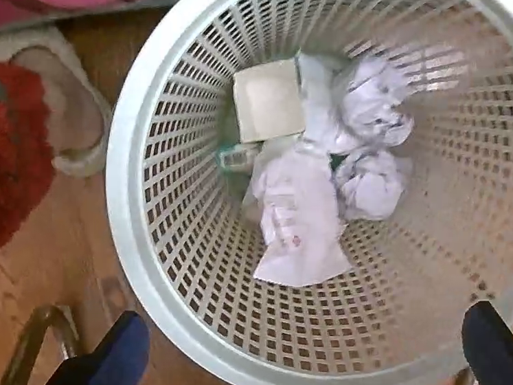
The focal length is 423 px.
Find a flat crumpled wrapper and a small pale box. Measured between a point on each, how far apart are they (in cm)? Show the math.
Flat crumpled wrapper: pixel (297, 218), depth ≈ 29.1 cm
Small pale box: pixel (267, 100), depth ≈ 30.8 cm
Gap in the image plane ≈ 9.0 cm
Depth gap = 30.8 - 29.1 = 1.7 cm
Distance = √(gap in the image plane² + depth gap²) = √(9.0² + 1.7²) = 9.2 cm
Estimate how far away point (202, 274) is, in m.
0.234
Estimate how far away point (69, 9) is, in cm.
19.6
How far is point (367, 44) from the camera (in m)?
0.301
